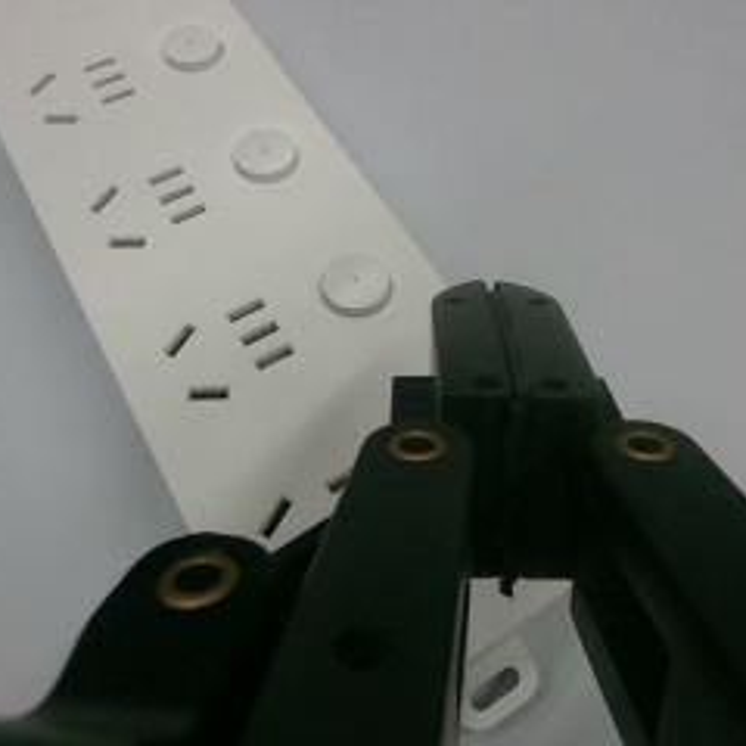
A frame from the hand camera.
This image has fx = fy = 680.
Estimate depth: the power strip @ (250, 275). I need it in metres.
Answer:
Maybe 0.145 metres.
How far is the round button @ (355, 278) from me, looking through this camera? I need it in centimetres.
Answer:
Looks like 14.4 centimetres.
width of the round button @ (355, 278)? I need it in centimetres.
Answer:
1.4 centimetres, roughly.
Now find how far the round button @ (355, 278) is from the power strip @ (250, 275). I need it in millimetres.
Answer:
roughly 23 millimetres
